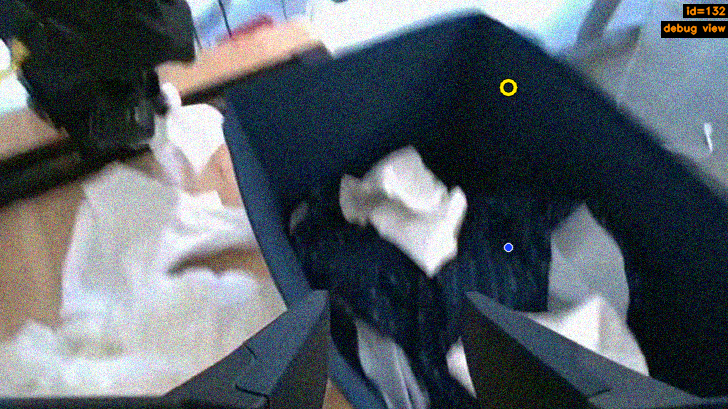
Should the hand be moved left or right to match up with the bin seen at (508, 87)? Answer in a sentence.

The bin seen at (508, 87) lies to the gripper's right.

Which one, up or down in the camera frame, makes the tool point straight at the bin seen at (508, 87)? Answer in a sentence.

To face the bin seen at (508, 87) head-on, the arm should shift in its camera frame up.

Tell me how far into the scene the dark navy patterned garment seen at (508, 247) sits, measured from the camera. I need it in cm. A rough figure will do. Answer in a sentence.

Relative to the camera, the dark navy patterned garment seen at (508, 247) sits at a depth of 33 cm.

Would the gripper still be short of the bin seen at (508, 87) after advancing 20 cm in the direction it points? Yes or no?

Yes

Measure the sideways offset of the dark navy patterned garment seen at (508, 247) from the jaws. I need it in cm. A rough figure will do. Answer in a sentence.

To be in line with the dark navy patterned garment seen at (508, 247), the fingertips should slide 11 cm right.

